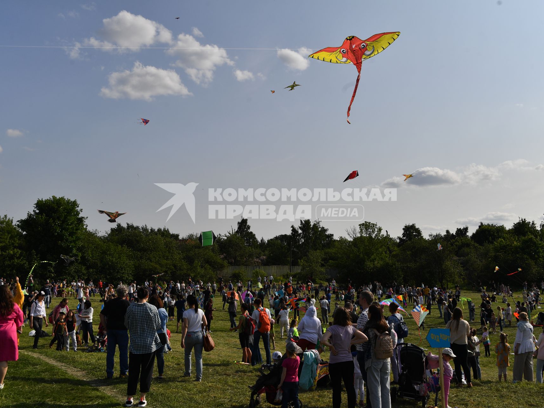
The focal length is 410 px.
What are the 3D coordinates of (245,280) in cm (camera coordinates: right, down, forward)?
(-322, 946, 5055)

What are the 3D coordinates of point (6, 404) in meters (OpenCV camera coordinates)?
(-3.35, 2.53, 5.19)

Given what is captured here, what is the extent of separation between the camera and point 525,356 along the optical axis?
831 cm

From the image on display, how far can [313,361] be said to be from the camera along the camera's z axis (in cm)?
649

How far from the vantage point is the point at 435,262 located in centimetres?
4571

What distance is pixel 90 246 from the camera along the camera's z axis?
45.0m

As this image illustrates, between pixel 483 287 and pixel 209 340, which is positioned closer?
pixel 209 340

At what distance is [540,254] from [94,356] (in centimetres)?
5381

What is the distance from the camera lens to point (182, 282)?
39.2 m

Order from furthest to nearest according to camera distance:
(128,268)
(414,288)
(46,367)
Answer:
(128,268)
(414,288)
(46,367)

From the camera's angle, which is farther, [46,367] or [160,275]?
[160,275]

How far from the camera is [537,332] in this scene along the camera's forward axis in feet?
59.6

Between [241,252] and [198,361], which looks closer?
[198,361]

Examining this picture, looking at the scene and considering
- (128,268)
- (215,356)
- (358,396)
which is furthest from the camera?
(128,268)

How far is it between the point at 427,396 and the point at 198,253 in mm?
51476

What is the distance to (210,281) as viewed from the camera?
160 ft

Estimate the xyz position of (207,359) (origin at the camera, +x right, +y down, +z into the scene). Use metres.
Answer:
(-1.52, 3.67, 9.67)

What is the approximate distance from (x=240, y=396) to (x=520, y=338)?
5797 millimetres

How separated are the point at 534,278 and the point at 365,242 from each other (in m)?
18.9

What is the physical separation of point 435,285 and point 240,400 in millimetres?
43332

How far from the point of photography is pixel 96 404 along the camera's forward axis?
5.51 m

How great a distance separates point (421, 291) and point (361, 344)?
29.0 m

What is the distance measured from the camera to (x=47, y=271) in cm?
3925
